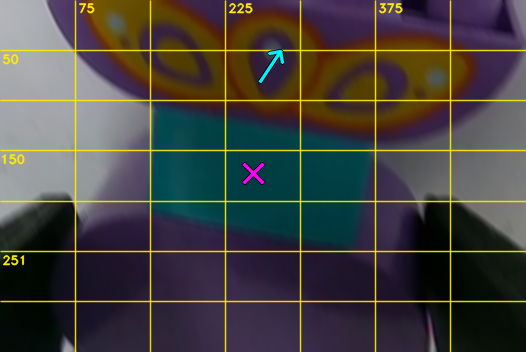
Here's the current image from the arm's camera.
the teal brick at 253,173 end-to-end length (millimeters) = 31
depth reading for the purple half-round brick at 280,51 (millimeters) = 100
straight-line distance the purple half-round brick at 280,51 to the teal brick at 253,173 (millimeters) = 22
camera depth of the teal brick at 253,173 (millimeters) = 114
